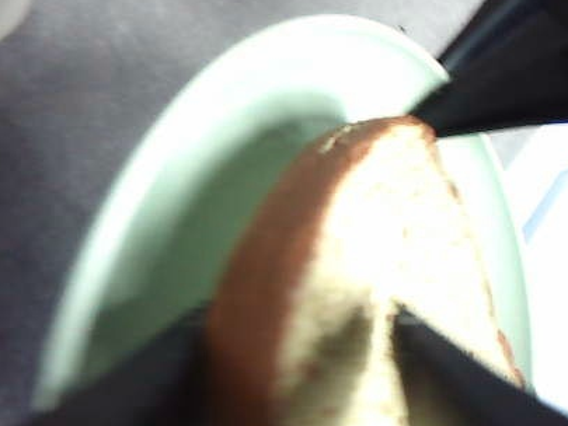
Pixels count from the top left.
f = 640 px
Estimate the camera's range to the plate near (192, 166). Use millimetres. 145 mm
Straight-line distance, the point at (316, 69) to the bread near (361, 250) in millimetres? 72 mm
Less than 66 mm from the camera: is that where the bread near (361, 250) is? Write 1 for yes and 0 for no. 0
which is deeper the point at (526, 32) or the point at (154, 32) the point at (154, 32)
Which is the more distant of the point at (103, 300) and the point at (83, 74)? the point at (83, 74)
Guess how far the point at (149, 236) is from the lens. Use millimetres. 133 mm
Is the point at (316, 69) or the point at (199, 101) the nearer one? the point at (199, 101)
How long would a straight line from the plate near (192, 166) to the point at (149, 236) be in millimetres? 21 mm
